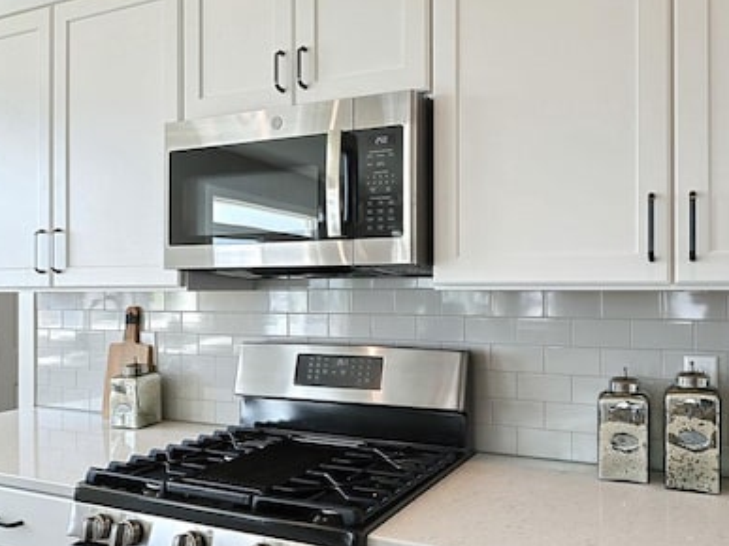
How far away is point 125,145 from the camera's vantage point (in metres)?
2.10

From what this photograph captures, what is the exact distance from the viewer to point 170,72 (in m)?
2.01

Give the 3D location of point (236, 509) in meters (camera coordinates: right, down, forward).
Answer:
(-0.27, 0.50, 1.44)

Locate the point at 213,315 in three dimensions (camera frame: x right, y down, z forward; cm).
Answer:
(-51, 14, 235)

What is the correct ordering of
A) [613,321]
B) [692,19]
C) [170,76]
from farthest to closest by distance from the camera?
1. [170,76]
2. [613,321]
3. [692,19]

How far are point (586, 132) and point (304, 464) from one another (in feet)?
3.46

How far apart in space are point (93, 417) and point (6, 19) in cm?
139

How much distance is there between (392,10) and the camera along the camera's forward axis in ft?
5.42

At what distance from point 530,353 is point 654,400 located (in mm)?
340

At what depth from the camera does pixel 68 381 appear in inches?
106

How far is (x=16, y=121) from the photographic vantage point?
234cm

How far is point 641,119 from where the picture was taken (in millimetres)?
1360

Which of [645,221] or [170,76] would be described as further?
[170,76]

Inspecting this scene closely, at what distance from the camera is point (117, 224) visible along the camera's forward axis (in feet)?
6.92

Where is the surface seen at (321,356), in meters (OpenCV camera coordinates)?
(-0.13, 0.25, 2.04)

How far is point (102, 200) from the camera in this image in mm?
2141

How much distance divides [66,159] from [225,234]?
715 mm

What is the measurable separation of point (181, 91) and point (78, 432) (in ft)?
3.83

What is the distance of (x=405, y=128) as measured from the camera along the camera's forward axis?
62.3 inches

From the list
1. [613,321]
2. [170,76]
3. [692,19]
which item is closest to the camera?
[692,19]

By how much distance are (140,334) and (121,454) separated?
61 centimetres

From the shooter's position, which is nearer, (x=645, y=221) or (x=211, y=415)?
(x=645, y=221)

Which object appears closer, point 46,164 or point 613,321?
point 613,321
